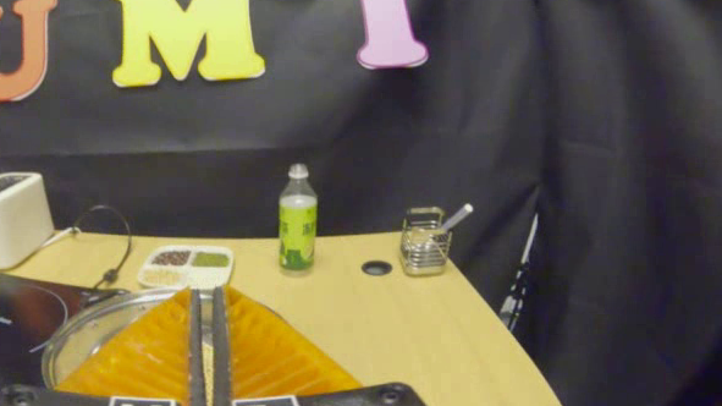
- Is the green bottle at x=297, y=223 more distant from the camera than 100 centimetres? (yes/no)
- no
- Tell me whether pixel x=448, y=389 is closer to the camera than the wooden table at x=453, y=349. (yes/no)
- yes
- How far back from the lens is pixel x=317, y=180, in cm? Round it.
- Pixel x=317, y=180 sits about 91 centimetres away.
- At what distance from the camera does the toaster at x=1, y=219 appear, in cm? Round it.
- Approximately 47 centimetres.
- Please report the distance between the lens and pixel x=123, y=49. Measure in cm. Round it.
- Depth: 70 centimetres.
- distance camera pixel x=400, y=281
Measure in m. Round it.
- Pixel x=400, y=281 sits about 0.68 metres away.
